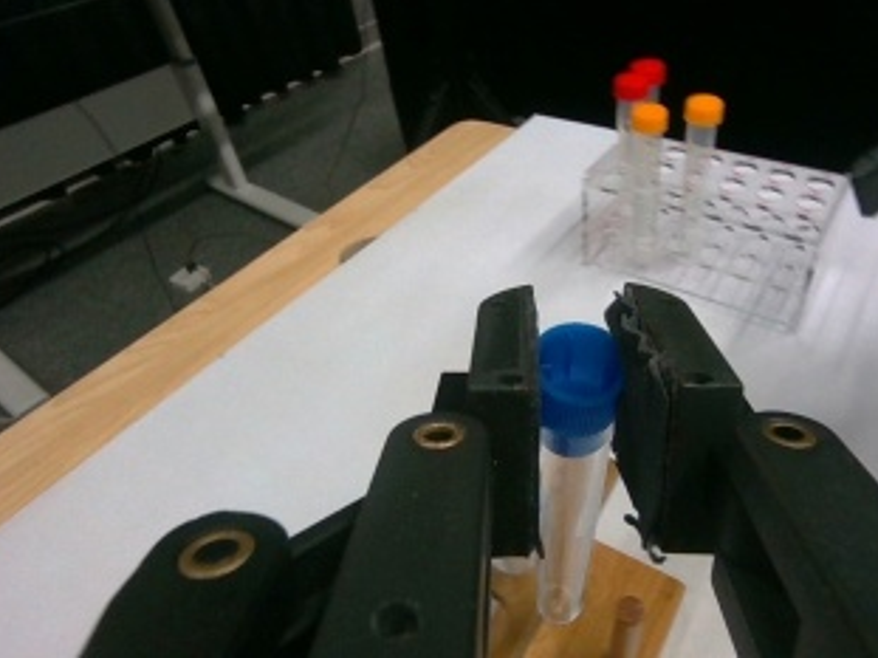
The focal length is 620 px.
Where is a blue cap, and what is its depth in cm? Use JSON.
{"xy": [580, 354], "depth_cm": 9.9}
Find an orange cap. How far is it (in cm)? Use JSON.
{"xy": [704, 105], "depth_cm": 36.6}
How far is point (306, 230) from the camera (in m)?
0.553
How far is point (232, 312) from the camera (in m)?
0.476
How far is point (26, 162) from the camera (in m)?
1.412
